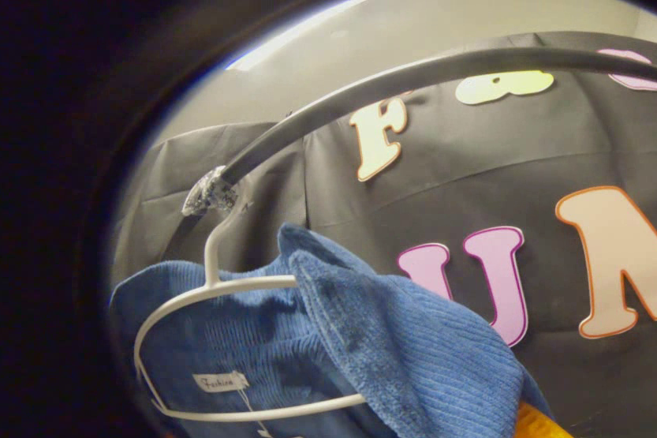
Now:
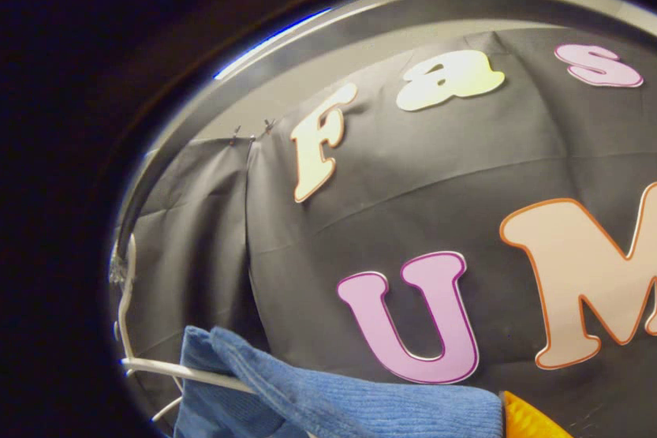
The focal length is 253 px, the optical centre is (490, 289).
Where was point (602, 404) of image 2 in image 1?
[634, 380]
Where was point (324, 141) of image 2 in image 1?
[388, 127]
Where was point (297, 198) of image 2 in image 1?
[361, 177]
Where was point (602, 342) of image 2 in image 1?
[638, 315]
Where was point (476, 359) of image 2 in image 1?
[525, 326]
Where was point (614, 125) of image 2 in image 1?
[652, 125]
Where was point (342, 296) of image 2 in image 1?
[402, 266]
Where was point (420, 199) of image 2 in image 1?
[484, 181]
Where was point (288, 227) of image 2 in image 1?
[349, 204]
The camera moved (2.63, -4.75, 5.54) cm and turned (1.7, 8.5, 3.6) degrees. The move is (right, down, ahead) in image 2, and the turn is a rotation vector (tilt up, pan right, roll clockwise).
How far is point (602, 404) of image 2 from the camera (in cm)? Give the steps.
In image 1: (634, 380)
Lens distortion: too large to triangulate
Estimated depth: about 42.7 cm
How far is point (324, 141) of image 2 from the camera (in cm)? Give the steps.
In image 1: (388, 127)
Lens distortion: too large to triangulate
Estimated depth: about 41.7 cm
